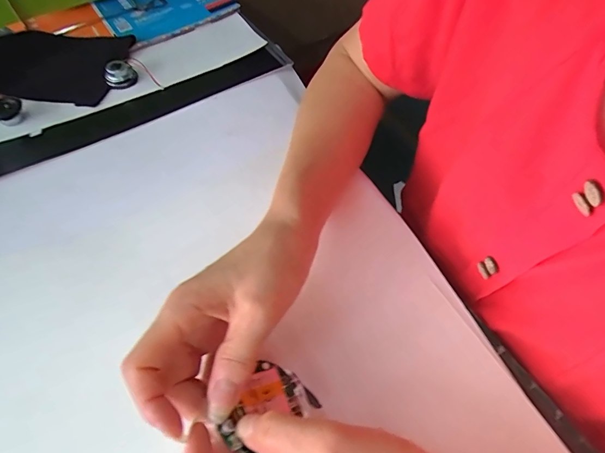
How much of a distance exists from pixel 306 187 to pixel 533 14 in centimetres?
16.2

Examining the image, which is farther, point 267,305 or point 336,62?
point 336,62

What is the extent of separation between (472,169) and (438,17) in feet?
0.358

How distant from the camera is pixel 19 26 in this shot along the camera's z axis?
0.553 metres

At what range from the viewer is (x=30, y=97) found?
0.466 m

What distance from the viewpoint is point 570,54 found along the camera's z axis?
0.194 metres

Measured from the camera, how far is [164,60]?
0.492 meters

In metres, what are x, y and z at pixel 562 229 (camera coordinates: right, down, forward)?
(0.139, 0.002, 0.209)

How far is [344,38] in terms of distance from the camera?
1.268ft

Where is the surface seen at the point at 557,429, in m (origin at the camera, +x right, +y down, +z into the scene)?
(0.159, 0.126, 0.244)

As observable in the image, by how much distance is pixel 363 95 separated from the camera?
0.361m

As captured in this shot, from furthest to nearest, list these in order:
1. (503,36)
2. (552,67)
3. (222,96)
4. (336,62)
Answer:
1. (222,96)
2. (336,62)
3. (503,36)
4. (552,67)

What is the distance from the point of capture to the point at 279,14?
723 millimetres

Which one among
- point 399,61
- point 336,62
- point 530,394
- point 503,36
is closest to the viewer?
point 503,36

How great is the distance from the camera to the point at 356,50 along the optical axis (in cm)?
37.4

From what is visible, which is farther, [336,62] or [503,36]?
[336,62]

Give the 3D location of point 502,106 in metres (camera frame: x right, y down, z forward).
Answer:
(0.120, -0.072, 0.236)

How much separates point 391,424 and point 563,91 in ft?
0.712

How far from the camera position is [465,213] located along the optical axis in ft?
0.928

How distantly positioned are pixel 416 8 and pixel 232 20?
0.340 meters

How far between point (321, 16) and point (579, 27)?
0.678 meters

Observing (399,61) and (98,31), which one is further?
(98,31)

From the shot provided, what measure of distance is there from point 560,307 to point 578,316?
0.010 m
